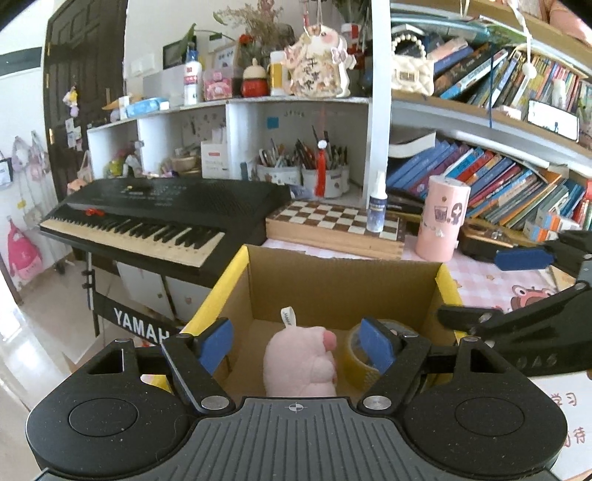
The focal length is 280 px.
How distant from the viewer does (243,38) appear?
2.253 ft

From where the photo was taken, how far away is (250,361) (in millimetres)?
316

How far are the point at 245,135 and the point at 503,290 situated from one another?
0.81 meters

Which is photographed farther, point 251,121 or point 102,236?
point 251,121

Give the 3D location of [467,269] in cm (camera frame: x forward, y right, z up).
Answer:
(49.3, 35.0, -3.0)

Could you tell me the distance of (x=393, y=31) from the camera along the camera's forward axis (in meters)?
0.43

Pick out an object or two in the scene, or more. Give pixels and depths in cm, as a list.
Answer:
- pink plush toy (302, 365): 23.5 cm
- black keyboard (159, 215): 64.0 cm
- chessboard (333, 226): 54.6 cm
- pink cylinder (442, 218): 47.1 cm
- cardboard box (344, 281): 31.8 cm
- small spray bottle (377, 204): 49.3 cm

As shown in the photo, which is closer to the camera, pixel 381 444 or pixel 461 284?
pixel 381 444

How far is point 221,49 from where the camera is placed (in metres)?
0.76

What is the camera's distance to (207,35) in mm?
774

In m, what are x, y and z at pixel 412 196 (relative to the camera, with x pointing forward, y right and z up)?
(0.641, 0.288, 0.147)

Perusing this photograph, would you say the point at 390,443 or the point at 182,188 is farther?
the point at 182,188

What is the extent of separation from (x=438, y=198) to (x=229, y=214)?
0.45 m

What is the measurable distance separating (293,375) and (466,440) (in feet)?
0.67

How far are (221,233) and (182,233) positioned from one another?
0.314 feet

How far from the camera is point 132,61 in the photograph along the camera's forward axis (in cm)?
91.1

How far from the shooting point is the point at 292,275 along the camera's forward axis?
328 millimetres

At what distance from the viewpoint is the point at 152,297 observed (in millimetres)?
1186
